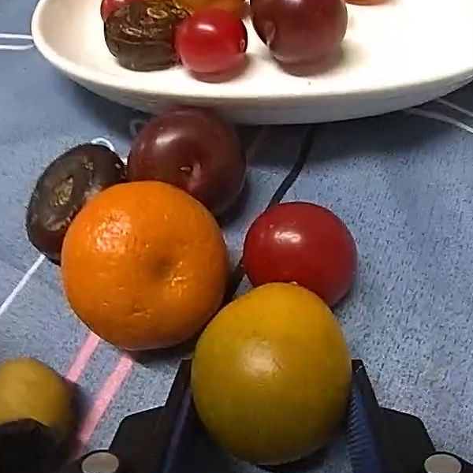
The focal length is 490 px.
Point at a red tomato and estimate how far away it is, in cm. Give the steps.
Location: (299, 243)
Edge pixels: (246, 234), (356, 263)
Size in the image = √((356 − 246)² + (263 − 234)²) = 114 px
Real size ≈ 3.0 cm
Depth = focal length × real size ÷ size in the image = 490 × 3.0 ÷ 114 = 12.9 cm
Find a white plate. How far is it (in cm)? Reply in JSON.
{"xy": [448, 18], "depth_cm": 23.0}
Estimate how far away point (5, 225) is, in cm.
16.9
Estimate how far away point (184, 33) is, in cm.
18.8
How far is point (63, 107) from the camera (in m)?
0.207
